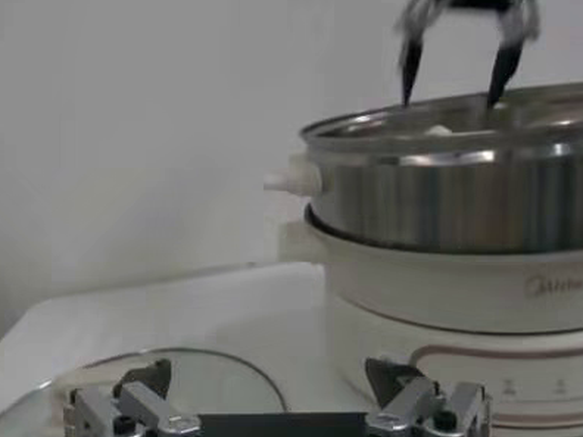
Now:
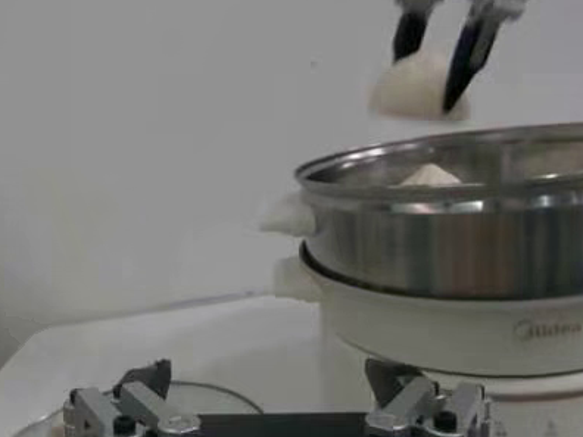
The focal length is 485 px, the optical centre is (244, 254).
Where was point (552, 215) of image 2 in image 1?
[567, 165]
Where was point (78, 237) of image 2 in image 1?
[79, 207]
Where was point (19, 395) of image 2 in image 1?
[22, 363]
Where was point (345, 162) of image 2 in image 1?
[351, 125]
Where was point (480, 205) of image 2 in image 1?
[491, 155]
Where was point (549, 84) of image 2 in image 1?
[560, 47]
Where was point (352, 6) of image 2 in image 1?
out of view
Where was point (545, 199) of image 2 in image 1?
[560, 147]
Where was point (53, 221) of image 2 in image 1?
[53, 190]
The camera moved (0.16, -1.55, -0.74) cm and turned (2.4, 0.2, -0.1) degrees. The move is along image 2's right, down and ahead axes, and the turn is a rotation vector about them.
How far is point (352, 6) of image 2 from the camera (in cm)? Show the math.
In image 1: out of view, so can't triangulate
Depth ~ 63.9 cm
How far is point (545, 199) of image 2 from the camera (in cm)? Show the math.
In image 1: (560, 147)
Lens distortion: small
With the camera's turn undone = (560, 147) rotated by (-2.4, -0.2, 0.1) degrees = (555, 169)
Parallax in y = 169 - 199 = -30 px
Pixels from centre = 169 - 254 = -85 px
Depth = (focal length * move down - pixels from centre * move ahead) / parallax = (485 * (-1.55) - (-85) * (-0.74)) / (-30) = (-751.75 - 62.9) / (-30) = -814.65 / (-30) = 27.2 cm
